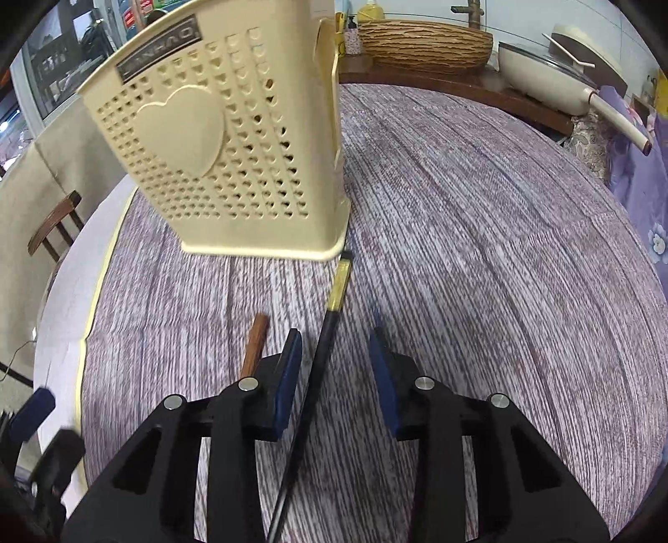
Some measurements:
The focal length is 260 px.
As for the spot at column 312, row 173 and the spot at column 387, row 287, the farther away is the spot at column 387, row 287.
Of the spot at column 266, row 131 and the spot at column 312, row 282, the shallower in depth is the spot at column 266, row 131.
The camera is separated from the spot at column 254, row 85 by 73 mm.
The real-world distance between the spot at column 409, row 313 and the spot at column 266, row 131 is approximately 114 mm.
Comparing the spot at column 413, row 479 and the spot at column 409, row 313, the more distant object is the spot at column 409, row 313.
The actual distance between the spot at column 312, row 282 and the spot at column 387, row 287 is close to 44 mm.
